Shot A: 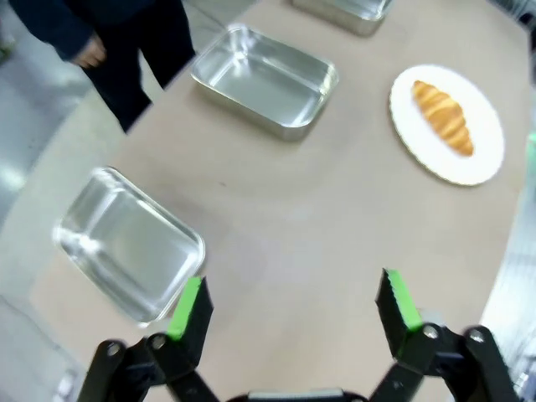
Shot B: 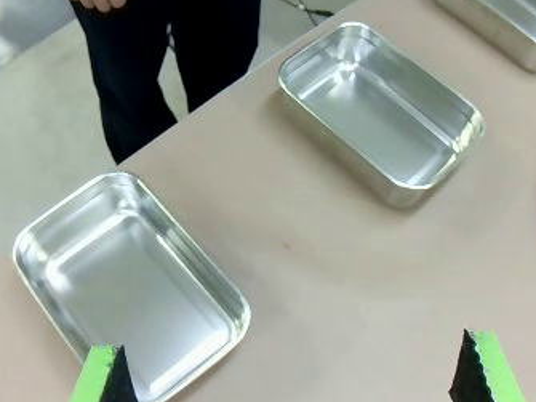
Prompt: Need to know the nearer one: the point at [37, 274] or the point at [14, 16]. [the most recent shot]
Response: the point at [37, 274]

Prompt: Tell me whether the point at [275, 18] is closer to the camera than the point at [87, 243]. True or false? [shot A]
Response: false

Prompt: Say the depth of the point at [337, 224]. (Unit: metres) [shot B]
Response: approx. 0.529 m

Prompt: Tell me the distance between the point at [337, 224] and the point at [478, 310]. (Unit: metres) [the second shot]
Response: approx. 0.153 m

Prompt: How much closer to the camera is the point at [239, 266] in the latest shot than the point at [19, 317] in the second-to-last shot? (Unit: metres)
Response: 0.653 m

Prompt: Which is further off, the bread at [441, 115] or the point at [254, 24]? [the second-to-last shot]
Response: the point at [254, 24]

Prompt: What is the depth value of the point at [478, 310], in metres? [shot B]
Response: approx. 0.496 m

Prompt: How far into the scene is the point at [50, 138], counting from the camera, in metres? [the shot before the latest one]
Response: approx. 1.431 m

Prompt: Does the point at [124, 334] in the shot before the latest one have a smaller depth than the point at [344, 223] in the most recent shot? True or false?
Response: true

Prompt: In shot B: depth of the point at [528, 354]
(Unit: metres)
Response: approx. 0.477 m

